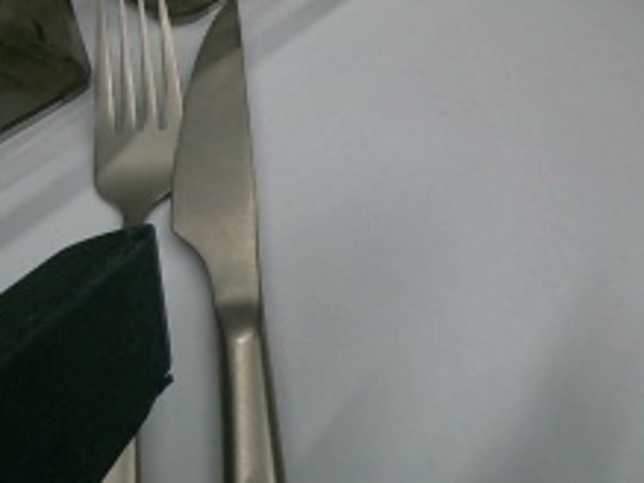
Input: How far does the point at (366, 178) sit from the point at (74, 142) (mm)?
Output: 82 mm.
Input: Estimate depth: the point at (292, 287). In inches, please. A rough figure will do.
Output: 6 in.
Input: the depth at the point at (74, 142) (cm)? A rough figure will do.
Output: 19 cm.
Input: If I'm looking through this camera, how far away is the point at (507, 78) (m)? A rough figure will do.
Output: 0.21 m.
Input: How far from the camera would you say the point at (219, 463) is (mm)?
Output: 134 mm.
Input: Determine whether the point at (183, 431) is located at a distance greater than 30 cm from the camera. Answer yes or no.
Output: No.
